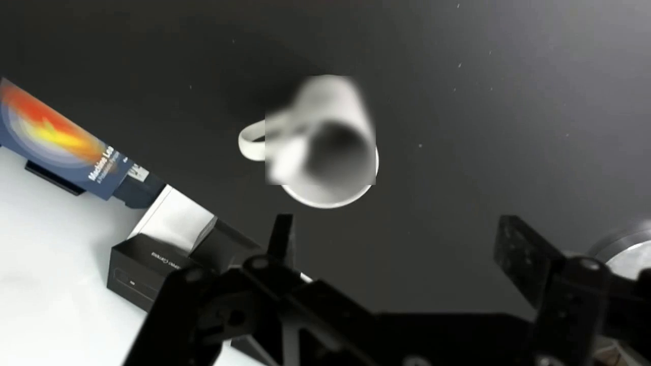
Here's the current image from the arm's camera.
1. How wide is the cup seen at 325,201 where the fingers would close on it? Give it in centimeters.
9.7 cm
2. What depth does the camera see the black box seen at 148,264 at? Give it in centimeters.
70.8 cm
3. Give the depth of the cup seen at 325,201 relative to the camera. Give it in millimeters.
330 mm
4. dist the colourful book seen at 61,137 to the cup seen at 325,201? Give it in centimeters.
61.0 cm
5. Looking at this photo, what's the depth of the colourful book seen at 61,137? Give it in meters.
0.684 m
